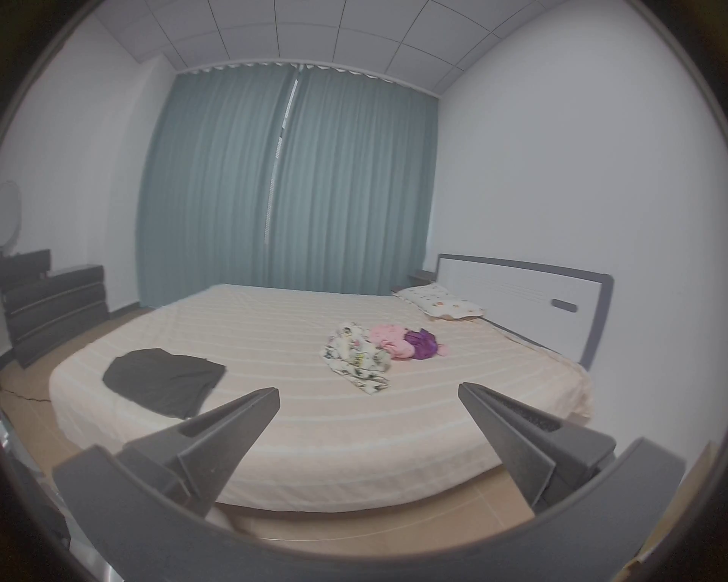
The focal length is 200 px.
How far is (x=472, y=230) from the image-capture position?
145.2 cm

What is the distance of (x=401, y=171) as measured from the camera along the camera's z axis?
1.882 meters

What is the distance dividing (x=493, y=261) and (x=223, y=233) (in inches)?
93.67

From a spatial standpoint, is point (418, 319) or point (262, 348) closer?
point (262, 348)

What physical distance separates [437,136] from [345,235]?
1.637 m

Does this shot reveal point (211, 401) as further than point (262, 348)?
No

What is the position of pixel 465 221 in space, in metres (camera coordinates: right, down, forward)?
(0.878, -0.609, 1.542)

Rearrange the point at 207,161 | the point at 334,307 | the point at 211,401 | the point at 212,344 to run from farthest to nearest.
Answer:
the point at 207,161
the point at 334,307
the point at 212,344
the point at 211,401

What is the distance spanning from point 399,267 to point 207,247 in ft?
6.739

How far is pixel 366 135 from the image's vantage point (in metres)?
1.720

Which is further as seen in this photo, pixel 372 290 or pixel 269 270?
pixel 372 290

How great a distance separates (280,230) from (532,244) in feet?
6.651

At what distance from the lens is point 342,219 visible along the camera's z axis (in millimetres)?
1887

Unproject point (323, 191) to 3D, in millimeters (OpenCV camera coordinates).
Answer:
(-391, -978, 1780)

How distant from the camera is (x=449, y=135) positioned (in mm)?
1664

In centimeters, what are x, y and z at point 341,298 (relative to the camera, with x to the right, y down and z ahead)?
(-16.9, 5.2, 149.7)

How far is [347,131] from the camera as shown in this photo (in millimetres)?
1673

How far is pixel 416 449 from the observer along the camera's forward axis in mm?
331

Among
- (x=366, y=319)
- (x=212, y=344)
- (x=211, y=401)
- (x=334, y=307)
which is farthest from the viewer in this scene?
(x=334, y=307)

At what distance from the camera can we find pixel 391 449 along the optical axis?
328 mm

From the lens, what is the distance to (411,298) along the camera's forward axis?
156.7 cm

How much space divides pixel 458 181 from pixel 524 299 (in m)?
1.258

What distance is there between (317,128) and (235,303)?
182.1 cm
